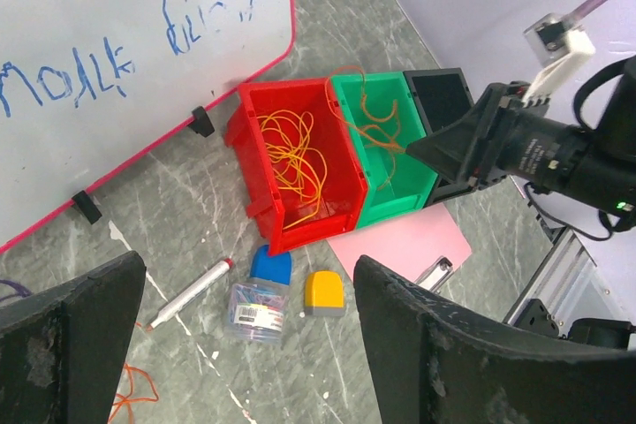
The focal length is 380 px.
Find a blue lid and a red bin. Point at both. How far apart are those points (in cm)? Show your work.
Blue lid: at (270, 267), depth ≈ 42.4 cm
Red bin: at (278, 208), depth ≈ 38.1 cm
Difference in the image plane ≈ 6.5 cm
Depth difference = 42.4 - 38.1 = 4.3 cm
Straight-line distance = √(difference in the image plane² + depth difference²) = √(6.5² + 4.3²) = 7.8 cm
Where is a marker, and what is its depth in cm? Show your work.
Position in the image: (221, 268)
Edge pixels: (147, 329), (231, 260)
Apparent size = √((231 - 147)² + (329 - 260)²) = 109 px
Actual size ≈ 11.0 cm
Distance from the camera = focal length × actual size / apparent size = 380 × 11.0 / 109 = 38.3 cm
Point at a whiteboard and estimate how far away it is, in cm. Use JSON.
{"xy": [44, 87], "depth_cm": 28.9}
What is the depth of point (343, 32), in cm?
59.0
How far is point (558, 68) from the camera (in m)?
0.322
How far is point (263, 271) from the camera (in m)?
0.421
